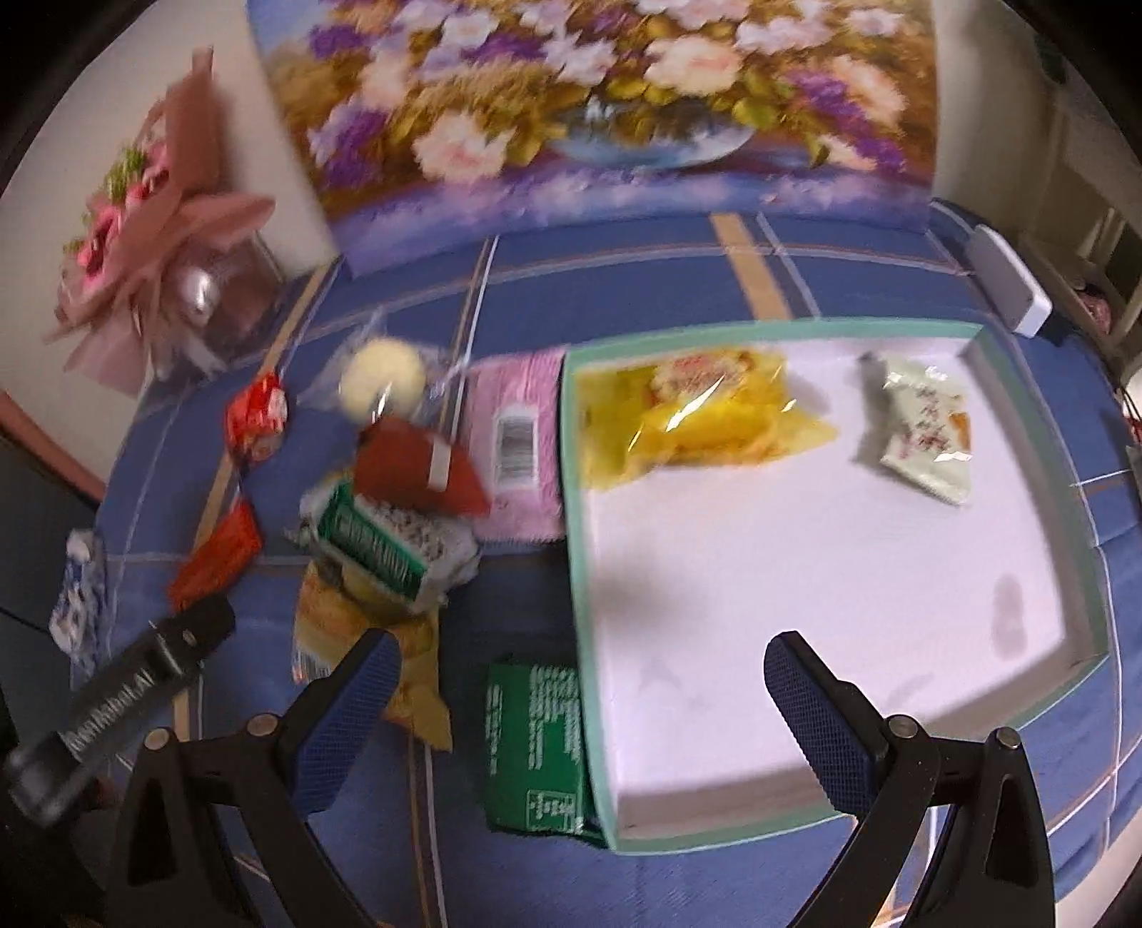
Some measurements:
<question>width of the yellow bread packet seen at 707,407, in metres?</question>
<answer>0.050 m</answer>
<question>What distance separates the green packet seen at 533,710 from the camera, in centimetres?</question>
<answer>14.9 cm</answer>
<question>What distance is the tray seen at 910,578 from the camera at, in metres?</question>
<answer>0.162 m</answer>
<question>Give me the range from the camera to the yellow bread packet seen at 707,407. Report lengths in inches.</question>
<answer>6.7 in</answer>
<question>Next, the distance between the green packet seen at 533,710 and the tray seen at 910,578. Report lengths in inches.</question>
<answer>7.1 in</answer>
